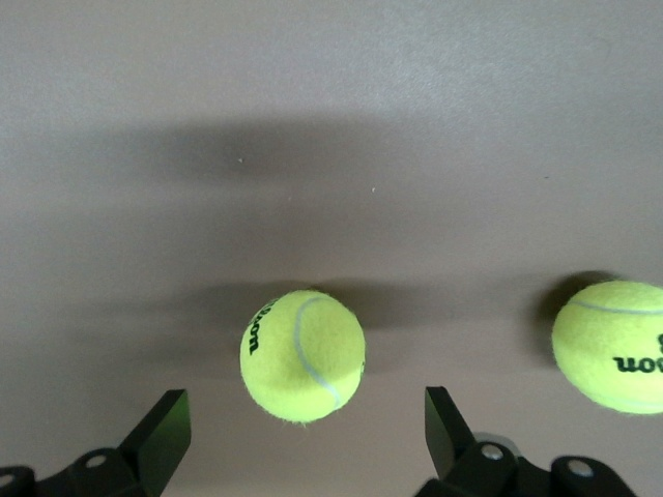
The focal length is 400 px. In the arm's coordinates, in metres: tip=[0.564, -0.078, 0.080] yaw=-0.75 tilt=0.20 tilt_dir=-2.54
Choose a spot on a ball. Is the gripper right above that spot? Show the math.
Ball: at (303, 349)
Where the gripper would land: (312, 361)
Gap right in the image: about -0.005 m
Gap up in the image: about 0.005 m
Image right, in the arm's axes = (cos(yaw), sin(yaw)) = (cos(-0.75), sin(-0.75)) = (0.732, -0.682)
Image up, in the arm's axes = (-sin(yaw), cos(yaw)) = (0.682, 0.732)
Move = gap right * image right + gap up * image up = -0.005 * (0.732, -0.682) + 0.005 * (0.682, 0.732) = (0.000, 0.007) m
New position = tip + move = (0.564, -0.078) + (0.000, 0.007) = (0.564, -0.071) m
Distance to move = sqrt(0.000^2 + 0.007^2) = 0.007 m
Lined up (within 0.02 m)? 0.007 < 0.02, so yes
